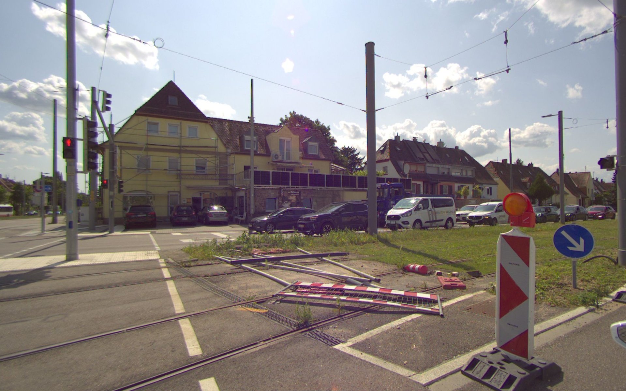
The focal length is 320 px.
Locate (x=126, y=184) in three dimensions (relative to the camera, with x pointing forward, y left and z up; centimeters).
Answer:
(2651, 1561, 105)

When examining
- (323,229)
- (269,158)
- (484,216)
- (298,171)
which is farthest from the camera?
(269,158)

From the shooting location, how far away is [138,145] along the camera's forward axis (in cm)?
2697

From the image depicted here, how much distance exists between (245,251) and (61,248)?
19.7 ft

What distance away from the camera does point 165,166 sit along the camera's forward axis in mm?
27935

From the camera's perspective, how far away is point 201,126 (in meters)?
29.4

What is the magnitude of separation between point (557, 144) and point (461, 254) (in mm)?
22513

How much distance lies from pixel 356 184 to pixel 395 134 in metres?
20.6

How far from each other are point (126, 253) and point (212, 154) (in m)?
21.6

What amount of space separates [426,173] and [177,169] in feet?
108

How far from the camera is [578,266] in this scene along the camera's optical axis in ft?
23.5

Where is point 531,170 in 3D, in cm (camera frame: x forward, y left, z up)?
(6963, -4688, 578)

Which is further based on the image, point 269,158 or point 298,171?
point 269,158

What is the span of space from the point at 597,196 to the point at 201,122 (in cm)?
8731

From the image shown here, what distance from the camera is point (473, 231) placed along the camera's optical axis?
1674 cm

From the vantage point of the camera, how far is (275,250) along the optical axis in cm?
1022

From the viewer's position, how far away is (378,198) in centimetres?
2379

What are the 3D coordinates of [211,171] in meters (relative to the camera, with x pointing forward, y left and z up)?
(29.35, 9.50, 2.28)

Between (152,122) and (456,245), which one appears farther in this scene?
(152,122)

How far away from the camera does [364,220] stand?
1627cm

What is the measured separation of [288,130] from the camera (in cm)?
3308

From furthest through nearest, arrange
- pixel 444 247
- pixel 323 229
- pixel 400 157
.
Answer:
pixel 400 157, pixel 323 229, pixel 444 247
